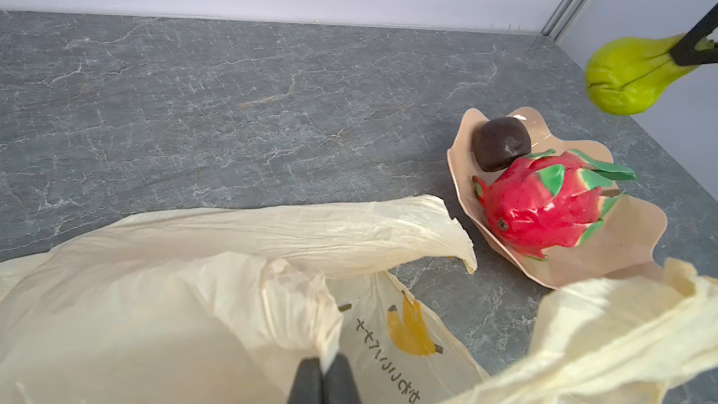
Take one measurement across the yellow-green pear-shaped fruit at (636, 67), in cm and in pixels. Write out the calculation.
Physical size: about 6.3 cm
Edges: (625, 37), (652, 105)
Size in pixels = sqrt((652 - 625)^2 + (105 - 37)^2) = 73 px
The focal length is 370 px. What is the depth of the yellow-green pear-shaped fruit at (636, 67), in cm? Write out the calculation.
Depth = focal length * physical size / size in pixels = 370 * 6.3 / 73 = 31.9 cm
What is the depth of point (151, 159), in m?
0.411
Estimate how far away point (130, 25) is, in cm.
54.9
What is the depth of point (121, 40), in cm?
52.3
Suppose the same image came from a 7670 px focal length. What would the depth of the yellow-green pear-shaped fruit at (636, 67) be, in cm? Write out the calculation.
Depth = focal length * physical size / size in pixels = 7670 * 6.3 / 73 = 661.9 cm
